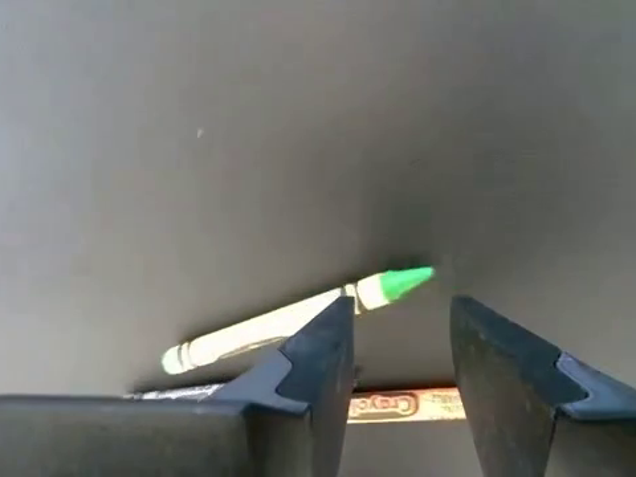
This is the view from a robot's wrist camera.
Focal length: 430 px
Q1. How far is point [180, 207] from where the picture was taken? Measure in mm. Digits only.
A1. 125

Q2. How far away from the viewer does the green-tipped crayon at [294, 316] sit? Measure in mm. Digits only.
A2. 126

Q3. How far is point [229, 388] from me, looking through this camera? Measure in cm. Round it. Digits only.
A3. 6

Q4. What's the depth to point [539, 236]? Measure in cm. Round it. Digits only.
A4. 10

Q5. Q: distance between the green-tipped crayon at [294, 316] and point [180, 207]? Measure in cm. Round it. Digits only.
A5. 4

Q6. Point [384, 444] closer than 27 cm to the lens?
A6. Yes

